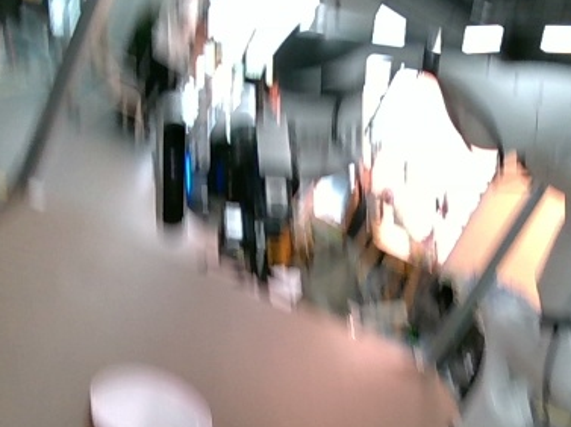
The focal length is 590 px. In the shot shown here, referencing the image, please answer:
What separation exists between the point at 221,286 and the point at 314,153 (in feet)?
3.317

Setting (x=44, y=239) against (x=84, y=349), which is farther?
(x=44, y=239)

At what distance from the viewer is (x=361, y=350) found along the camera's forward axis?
158.8 cm

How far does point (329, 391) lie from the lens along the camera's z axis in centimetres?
127.1

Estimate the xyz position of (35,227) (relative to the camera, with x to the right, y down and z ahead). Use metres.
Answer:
(-0.551, 0.036, 1.378)

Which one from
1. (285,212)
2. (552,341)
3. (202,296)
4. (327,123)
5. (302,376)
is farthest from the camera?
(202,296)

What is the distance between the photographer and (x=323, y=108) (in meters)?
0.598

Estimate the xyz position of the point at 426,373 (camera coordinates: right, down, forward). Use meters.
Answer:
(0.412, 0.468, 1.655)

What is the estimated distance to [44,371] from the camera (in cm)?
91.2

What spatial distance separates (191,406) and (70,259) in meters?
0.496

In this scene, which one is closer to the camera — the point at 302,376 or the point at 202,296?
the point at 302,376

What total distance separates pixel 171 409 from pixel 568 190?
2.290ft

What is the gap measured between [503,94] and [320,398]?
76.6cm

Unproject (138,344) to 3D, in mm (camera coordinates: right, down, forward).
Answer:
(-270, 244, 1103)

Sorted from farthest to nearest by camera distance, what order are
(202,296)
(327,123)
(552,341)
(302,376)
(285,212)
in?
(202,296), (302,376), (552,341), (327,123), (285,212)

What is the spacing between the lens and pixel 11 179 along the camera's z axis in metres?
1.545

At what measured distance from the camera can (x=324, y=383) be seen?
4.254ft

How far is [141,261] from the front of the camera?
1475mm

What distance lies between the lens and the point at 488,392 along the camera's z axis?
1.032 metres

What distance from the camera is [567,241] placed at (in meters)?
0.859

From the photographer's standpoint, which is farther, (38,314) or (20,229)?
(20,229)

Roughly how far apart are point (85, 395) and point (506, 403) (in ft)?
2.341

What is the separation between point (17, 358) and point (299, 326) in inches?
30.58
